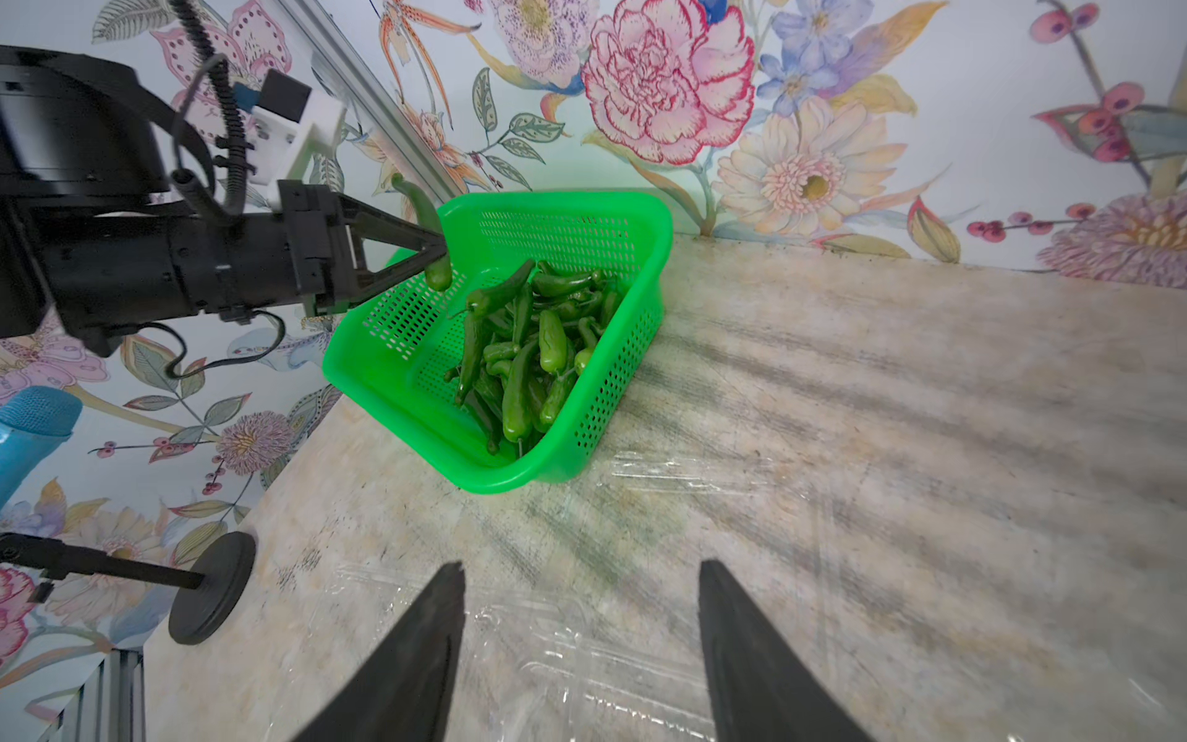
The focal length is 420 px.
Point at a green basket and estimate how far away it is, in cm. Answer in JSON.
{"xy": [393, 351], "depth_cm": 52.9}
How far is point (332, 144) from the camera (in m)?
0.286
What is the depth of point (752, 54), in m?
0.269
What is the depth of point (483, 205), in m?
0.495
